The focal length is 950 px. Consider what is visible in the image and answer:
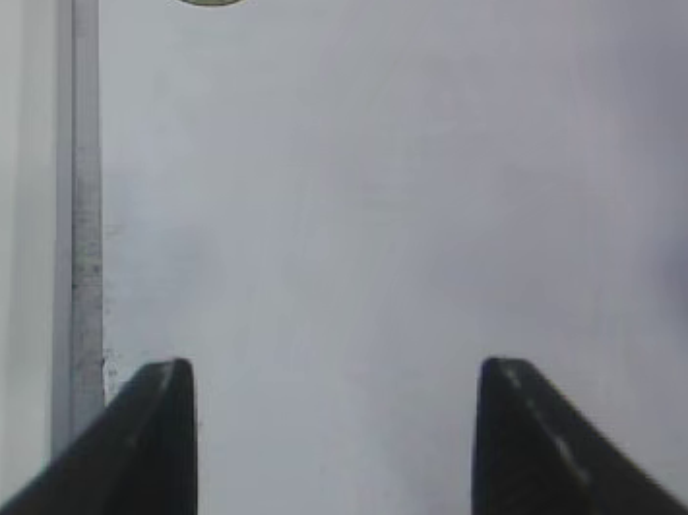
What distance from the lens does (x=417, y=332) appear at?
14.92 inches

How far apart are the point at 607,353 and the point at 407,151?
12.0cm

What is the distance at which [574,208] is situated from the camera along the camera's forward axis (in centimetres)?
43.1

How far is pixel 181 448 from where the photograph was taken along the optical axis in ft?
0.35

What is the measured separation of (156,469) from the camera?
9.5cm

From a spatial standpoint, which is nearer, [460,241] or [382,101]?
[460,241]

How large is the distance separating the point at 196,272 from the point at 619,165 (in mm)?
210

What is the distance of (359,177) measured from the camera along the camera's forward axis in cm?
41.2

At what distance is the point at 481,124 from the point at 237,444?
0.19 meters

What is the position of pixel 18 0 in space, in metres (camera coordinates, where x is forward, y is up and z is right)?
(0.423, 0.117, -0.148)

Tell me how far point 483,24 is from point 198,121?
165 millimetres

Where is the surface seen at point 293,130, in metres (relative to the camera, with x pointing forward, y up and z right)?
(0.416, 0.056, -0.022)

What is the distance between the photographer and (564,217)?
427 mm

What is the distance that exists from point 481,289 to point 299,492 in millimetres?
116

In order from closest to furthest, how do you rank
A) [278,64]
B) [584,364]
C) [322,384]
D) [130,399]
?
[130,399]
[322,384]
[584,364]
[278,64]

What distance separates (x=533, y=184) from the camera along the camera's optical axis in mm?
433

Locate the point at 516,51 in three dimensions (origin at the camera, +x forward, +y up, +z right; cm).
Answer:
(47.6, 10.4, 8.7)

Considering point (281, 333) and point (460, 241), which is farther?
point (460, 241)

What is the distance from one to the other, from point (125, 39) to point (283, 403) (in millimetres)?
182

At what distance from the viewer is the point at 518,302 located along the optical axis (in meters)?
0.40

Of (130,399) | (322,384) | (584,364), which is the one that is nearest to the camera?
(130,399)

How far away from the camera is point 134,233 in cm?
37.1

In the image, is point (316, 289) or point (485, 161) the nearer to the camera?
point (316, 289)
